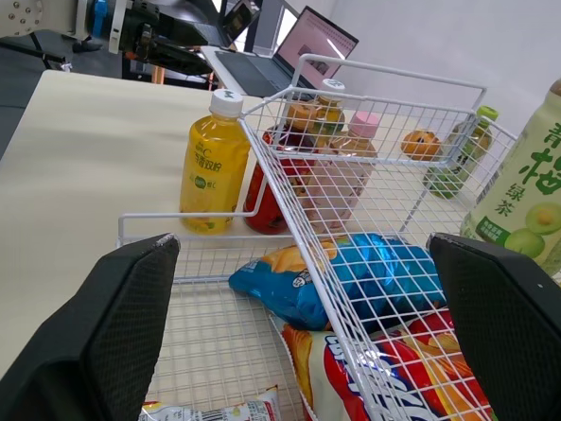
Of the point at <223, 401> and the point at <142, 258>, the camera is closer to the point at <142, 258>.
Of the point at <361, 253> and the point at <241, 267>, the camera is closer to the point at <361, 253>.
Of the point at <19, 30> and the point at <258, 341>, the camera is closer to the point at <258, 341>.
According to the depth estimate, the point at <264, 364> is twelve inches from the camera.
